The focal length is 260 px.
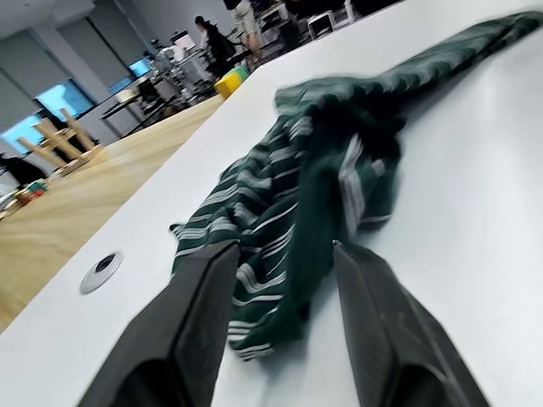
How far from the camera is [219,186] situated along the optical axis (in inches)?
9.09

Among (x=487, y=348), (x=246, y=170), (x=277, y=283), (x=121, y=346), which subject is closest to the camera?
(x=121, y=346)

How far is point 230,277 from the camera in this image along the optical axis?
0.087 m

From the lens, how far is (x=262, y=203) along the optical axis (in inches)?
7.16

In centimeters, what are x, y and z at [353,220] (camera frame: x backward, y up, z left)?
(-14.7, 0.0, -4.4)

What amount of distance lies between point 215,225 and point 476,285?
14.5cm

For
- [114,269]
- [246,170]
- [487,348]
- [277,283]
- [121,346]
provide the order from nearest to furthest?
[121,346] < [487,348] < [277,283] < [246,170] < [114,269]

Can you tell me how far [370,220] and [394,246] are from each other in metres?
0.026

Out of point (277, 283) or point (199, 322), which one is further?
point (277, 283)

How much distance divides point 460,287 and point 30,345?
364 mm

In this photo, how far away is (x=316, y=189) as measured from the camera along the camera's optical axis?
0.475 ft

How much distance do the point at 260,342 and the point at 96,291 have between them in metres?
0.230

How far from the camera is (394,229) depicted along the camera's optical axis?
0.149m

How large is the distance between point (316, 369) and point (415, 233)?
0.088 metres

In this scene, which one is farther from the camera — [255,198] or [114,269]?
[114,269]

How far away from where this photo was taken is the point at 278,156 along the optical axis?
0.179 meters

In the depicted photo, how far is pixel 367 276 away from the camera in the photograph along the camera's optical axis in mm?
70

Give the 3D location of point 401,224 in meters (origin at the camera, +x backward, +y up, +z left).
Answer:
(-0.151, -0.002, -0.073)

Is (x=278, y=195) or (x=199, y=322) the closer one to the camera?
(x=199, y=322)

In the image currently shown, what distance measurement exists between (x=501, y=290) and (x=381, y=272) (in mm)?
76

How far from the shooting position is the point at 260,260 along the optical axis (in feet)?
0.508

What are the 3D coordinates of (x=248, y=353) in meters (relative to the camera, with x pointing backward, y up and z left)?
(-0.128, -0.066, 0.014)

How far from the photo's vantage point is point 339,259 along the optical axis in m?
0.088
